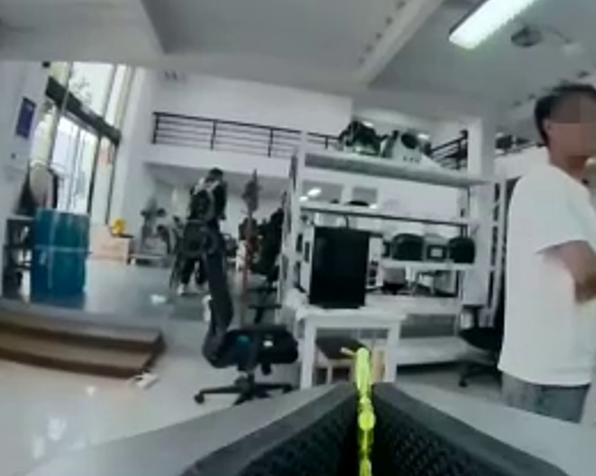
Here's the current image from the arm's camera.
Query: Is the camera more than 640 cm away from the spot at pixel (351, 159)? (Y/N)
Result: N.
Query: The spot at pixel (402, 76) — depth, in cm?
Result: Around 311.5 cm.
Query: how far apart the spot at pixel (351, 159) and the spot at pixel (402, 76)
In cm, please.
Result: It comes to 124.8 cm.
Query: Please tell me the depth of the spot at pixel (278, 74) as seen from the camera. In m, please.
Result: Maybe 3.061 m.
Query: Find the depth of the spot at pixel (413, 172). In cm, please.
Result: I'd estimate 286.7 cm.
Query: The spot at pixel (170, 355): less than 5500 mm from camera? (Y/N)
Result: Y.
